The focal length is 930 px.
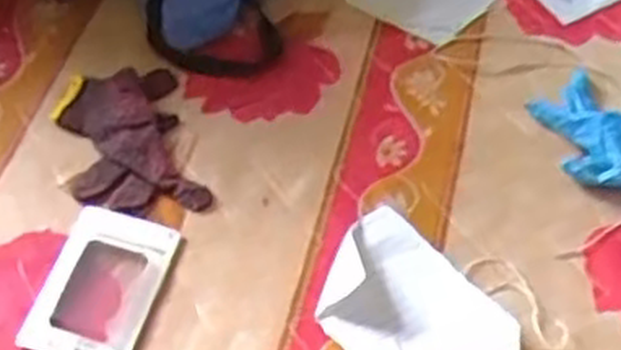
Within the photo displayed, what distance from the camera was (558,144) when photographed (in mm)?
882

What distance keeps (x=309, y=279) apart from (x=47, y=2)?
1.319ft

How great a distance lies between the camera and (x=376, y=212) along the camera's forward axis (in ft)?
2.69

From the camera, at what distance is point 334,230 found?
2.631 ft

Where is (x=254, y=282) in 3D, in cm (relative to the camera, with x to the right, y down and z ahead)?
(-4.7, 8.9, 77.2)

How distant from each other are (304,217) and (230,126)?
12.1 cm

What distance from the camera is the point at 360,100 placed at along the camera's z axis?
903mm

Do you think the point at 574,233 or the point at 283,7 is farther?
the point at 283,7

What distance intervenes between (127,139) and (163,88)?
0.284ft

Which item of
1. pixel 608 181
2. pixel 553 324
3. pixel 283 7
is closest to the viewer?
pixel 553 324

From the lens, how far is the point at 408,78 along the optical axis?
3.048 feet

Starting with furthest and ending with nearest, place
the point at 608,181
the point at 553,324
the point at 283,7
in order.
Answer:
the point at 283,7 > the point at 608,181 > the point at 553,324

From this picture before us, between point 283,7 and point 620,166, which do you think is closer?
point 620,166

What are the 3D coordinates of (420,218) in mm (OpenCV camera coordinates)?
(94, 38, 820)

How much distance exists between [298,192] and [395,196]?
8.7 cm

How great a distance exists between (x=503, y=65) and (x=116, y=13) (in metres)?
0.38

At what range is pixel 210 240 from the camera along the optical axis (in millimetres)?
791

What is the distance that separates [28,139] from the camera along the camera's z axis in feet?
2.73

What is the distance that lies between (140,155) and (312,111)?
171 mm

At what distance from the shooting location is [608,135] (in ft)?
2.83

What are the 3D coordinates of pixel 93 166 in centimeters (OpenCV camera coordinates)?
(-19.5, -0.7, 82.4)

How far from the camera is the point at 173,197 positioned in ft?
2.65
